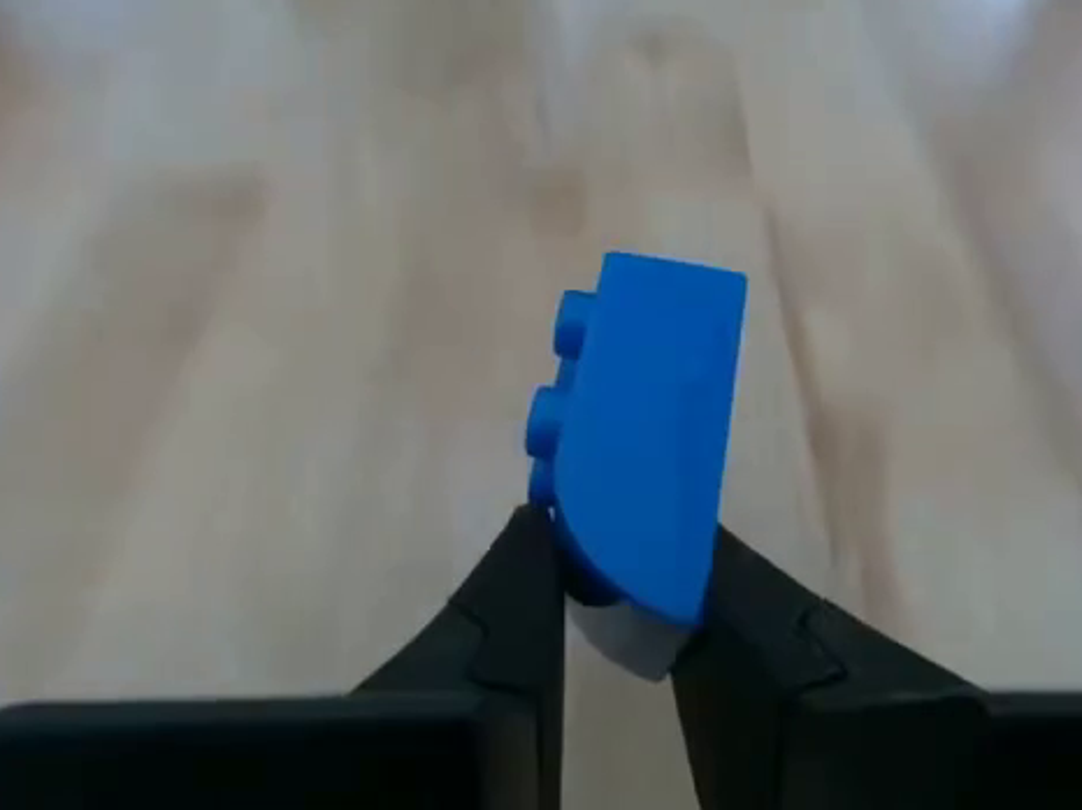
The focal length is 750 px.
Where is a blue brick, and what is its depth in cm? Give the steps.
Pixel: (648, 430)
Endpoints: (527, 425), (725, 450)
Span in the image = sqrt((725 - 527)^2 + (450 - 425)^2) = 200 px
Actual span: about 2.5 cm
Distance = focal length * actual span / span in the image = 750 * 2.5 / 200 = 9.4 cm
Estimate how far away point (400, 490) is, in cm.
15.2
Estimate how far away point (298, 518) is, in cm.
15.0
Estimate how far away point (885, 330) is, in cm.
16.6
